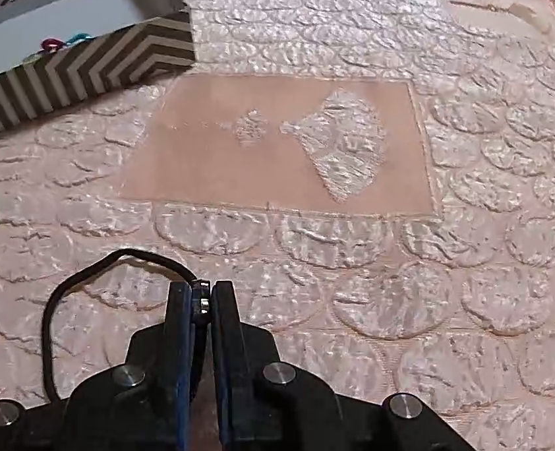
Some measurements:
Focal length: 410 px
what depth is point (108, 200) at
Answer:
6.4 in
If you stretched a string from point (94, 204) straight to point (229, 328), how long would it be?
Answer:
4.0 in
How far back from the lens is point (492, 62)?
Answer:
9.1 in
